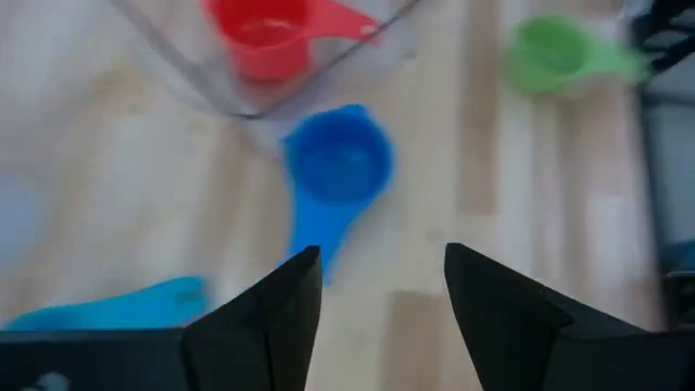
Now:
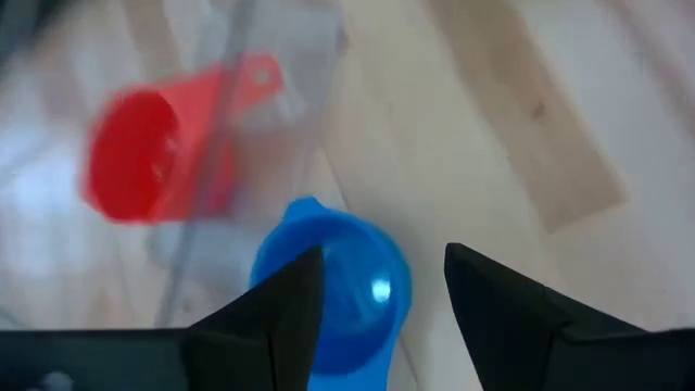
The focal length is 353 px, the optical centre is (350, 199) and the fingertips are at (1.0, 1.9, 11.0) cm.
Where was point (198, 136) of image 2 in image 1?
[321, 35]
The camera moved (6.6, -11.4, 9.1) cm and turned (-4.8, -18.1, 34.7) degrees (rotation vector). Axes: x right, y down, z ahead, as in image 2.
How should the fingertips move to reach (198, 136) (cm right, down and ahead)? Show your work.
In image 1: (321, 35)
Lens distortion: small
With the camera's turn undone = (321, 35) rotated by (4.8, 18.1, -34.7) degrees = (328, 17)
Disparity in x = 328 - 198 = 130 px
Pixels from centre = 328 - 350 = -22 px
Depth = (focal length * move right - pixels from centre * move ahead) / disparity = (353 * 6.6 - (-22) * 9.1) / 130 = (2329.8 - (-200.2)) / 130 = 2530 / 130 = 19.5 cm
Right of the camera = (x - centre x) * depth / focal length = (198 - 350) * 19.5 / 353 = -8.4 cm
Down from the camera = (y - centre y) * depth / focal length = (136 - 199) * 19.5 / 353 = -3.5 cm
From the fingertips = (right, down, depth) - fingertips = (-8.4, -3.5, 19.5) - (1.0, 1.9, 11.0) = (-9.4, -5.4, 8.5) cm
Would closing now pinch that exact spot? no
